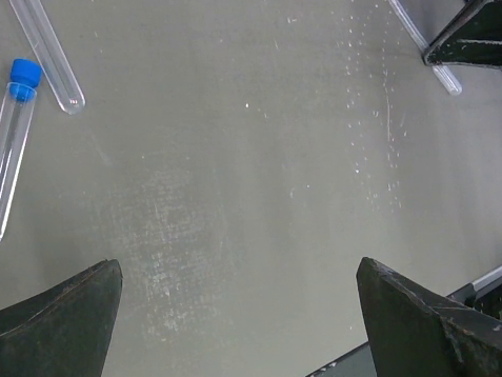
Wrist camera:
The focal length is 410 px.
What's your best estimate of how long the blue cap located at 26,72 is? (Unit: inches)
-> 0.7 inches
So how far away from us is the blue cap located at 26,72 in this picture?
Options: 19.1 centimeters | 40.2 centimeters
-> 19.1 centimeters
